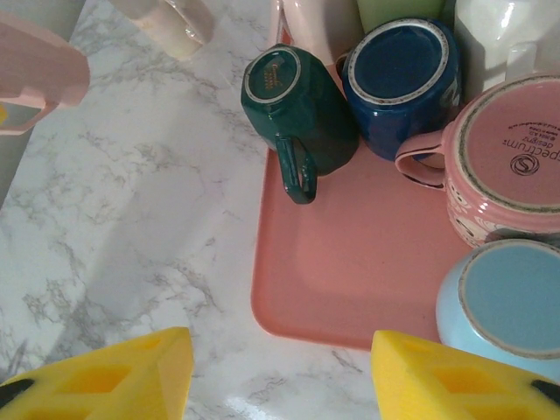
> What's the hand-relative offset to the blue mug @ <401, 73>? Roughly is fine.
Right by 3 inches / up by 2 inches / forward by 8 inches
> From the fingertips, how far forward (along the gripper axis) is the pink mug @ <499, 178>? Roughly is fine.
About 4 inches
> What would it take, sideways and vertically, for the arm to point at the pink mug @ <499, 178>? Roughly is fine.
Right by 4 inches / up by 1 inch
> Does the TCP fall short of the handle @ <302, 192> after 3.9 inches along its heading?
Yes
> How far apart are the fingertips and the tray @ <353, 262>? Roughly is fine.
About 9 inches
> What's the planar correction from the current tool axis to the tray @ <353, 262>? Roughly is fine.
Right by 2 inches / down by 4 inches
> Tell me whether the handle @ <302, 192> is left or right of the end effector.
Right
